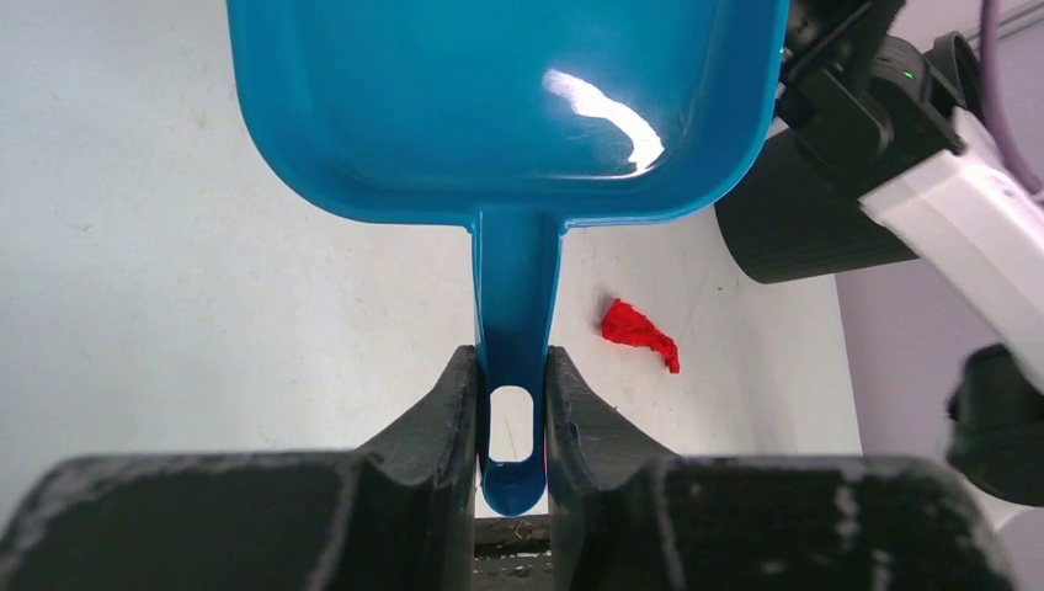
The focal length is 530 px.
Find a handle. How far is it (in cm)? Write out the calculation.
Position in the image: (516, 237)
Opposite edges: (518, 211), (518, 514)
Size in the image = 514 − 211 = 303 px
Real size ≈ 7.3 cm
Depth = focal length × real size / size in the image = 530 × 7.3 / 303 = 12.8 cm
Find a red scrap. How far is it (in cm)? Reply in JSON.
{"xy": [628, 329], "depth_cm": 50.3}
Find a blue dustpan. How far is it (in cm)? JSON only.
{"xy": [516, 120], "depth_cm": 12.7}
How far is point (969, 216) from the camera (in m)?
0.28
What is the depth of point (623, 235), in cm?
56.2
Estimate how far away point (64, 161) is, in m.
0.28
